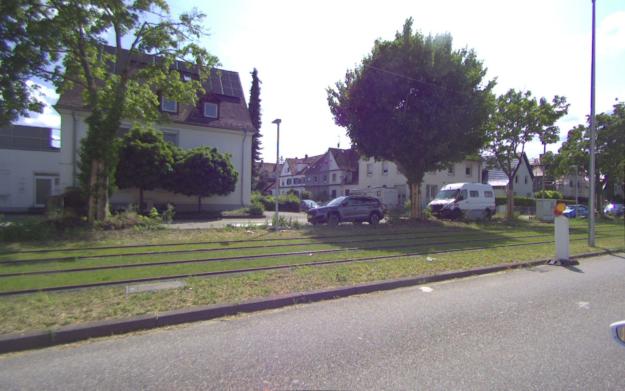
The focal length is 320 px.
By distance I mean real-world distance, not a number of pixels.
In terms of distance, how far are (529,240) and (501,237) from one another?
1.19m

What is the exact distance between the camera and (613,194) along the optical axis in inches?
2570

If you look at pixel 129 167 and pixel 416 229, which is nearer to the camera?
pixel 416 229

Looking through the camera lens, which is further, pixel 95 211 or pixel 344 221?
pixel 344 221

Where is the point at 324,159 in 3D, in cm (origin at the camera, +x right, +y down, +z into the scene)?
(184, -691, 6084)

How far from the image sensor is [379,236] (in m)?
11.9

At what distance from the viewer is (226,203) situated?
25266 mm

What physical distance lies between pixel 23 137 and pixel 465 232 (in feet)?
91.0

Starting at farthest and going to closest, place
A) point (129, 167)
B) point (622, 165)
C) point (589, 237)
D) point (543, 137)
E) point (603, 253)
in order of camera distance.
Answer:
point (622, 165) → point (543, 137) → point (129, 167) → point (589, 237) → point (603, 253)

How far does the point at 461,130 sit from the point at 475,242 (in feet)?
33.3

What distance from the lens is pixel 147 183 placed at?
21260mm

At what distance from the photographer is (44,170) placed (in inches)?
857

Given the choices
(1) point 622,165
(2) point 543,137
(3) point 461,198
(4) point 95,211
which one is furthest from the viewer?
(1) point 622,165

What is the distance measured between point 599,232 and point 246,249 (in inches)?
673

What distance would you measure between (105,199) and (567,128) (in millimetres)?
42468

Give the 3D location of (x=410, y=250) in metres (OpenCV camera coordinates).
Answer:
(2.74, 1.43, 9.14)

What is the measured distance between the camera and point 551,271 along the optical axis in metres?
6.64

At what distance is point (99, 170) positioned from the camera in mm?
11886

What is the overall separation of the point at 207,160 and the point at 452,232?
48.7 ft

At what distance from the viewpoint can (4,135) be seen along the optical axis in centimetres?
2107

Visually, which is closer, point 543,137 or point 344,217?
point 344,217

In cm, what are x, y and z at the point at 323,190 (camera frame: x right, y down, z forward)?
(159, -126, 5705)

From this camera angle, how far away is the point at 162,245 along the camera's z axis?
8514 mm
